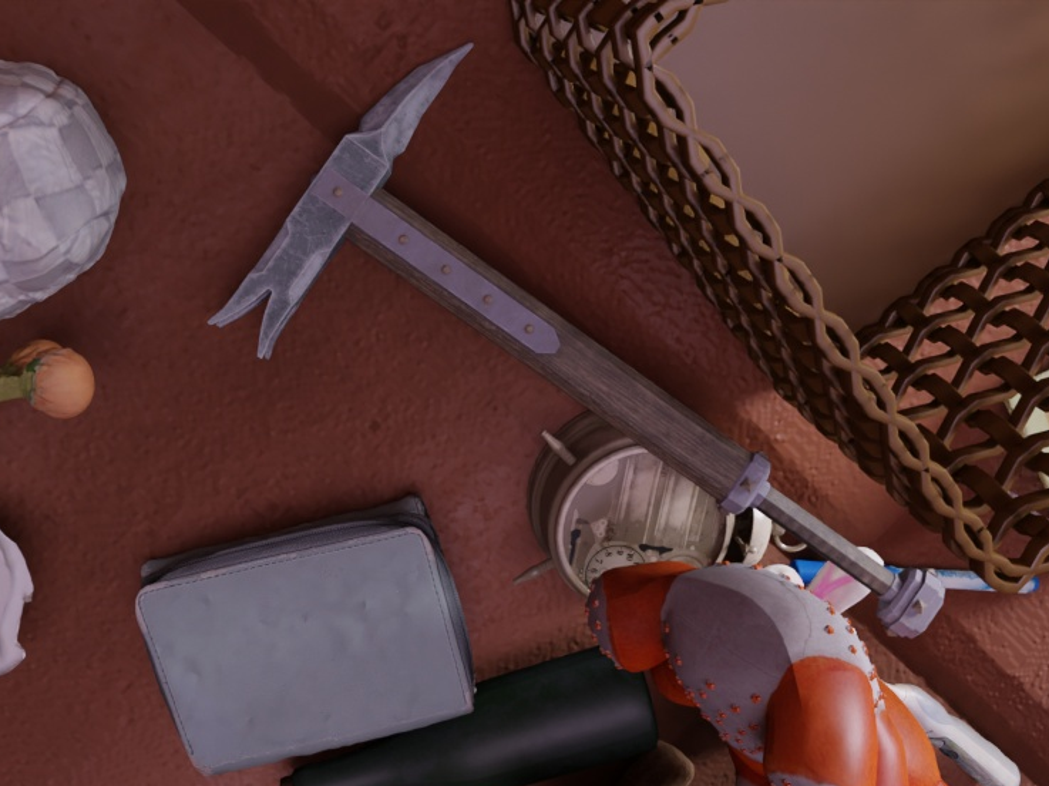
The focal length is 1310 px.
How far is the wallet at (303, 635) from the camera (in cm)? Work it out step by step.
Opposite edges: (158, 677), (460, 598)
Real size: about 13.7 cm
Size in the image = sqrt((460 - 158)^2 + (677 - 598)^2) = 312 px
Distance from the camera = focal length * real size / size in the image = 1310 * 13.7 / 312 = 57.5 cm
